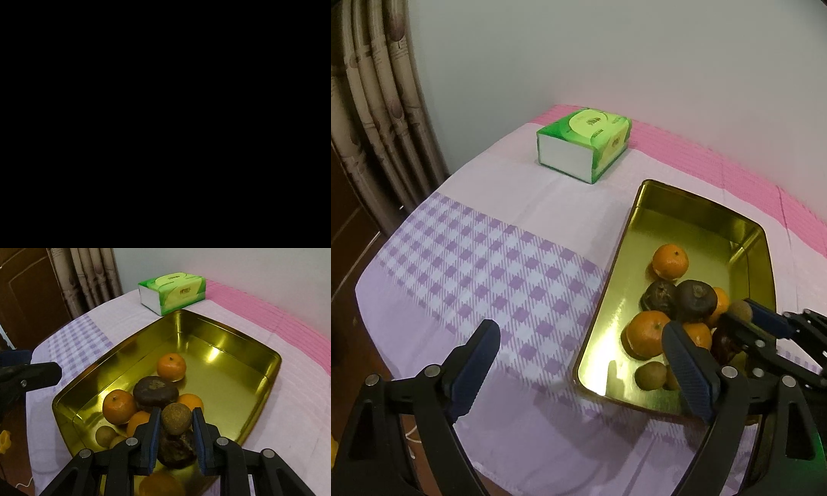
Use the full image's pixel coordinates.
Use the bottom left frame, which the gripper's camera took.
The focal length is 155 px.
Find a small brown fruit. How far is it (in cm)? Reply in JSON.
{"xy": [176, 419], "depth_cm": 11.0}
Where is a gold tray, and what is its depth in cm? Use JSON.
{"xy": [228, 342], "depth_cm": 22.8}
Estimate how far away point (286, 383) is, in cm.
20.0
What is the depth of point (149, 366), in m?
0.235
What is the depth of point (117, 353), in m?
0.197
